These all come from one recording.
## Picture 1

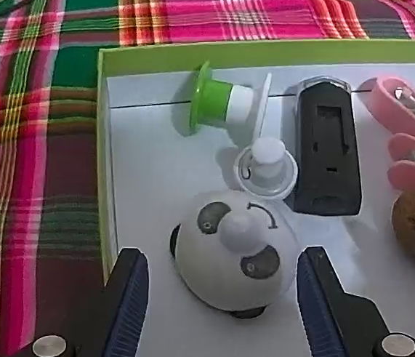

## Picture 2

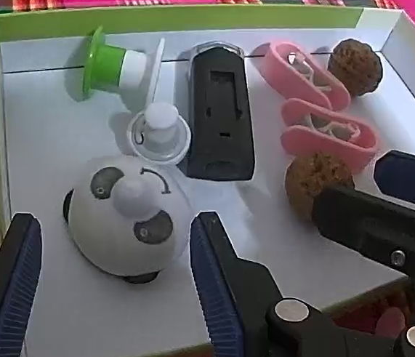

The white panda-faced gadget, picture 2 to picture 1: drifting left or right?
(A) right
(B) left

(A) right

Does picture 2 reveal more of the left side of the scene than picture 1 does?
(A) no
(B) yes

(A) no

